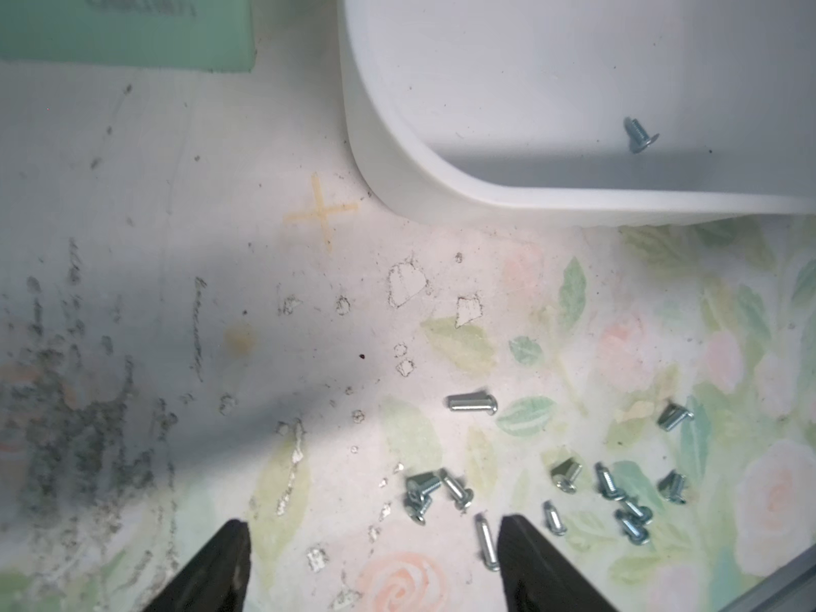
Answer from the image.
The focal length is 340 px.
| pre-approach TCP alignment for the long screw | right: 57 millimeters; down: 86 millimeters |
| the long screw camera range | 180 millimeters |
